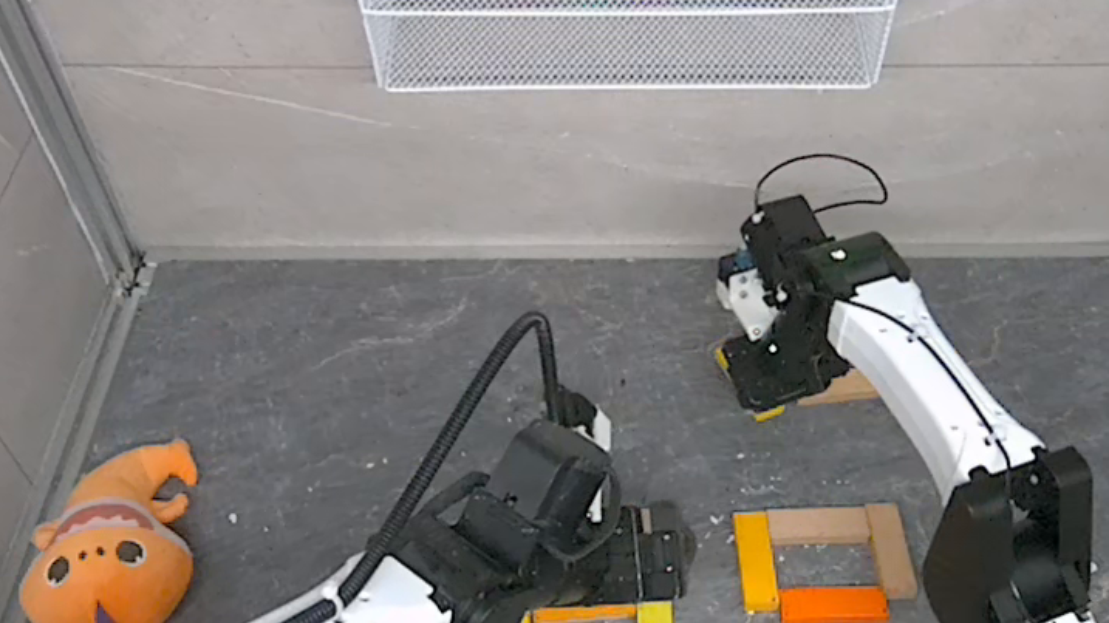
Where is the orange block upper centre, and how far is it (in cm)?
(825, 605), 96.6 cm
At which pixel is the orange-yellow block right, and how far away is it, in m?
(760, 565), 0.984 m
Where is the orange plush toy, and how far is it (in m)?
(113, 574), 0.884 m
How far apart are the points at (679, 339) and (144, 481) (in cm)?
52.7
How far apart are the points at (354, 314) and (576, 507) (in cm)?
57.5
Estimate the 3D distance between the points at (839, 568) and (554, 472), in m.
0.431
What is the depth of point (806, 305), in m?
0.851
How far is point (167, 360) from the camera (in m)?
1.149
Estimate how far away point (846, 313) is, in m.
0.818
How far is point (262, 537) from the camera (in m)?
1.010
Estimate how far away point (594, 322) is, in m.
1.176
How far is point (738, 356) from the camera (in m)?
1.007
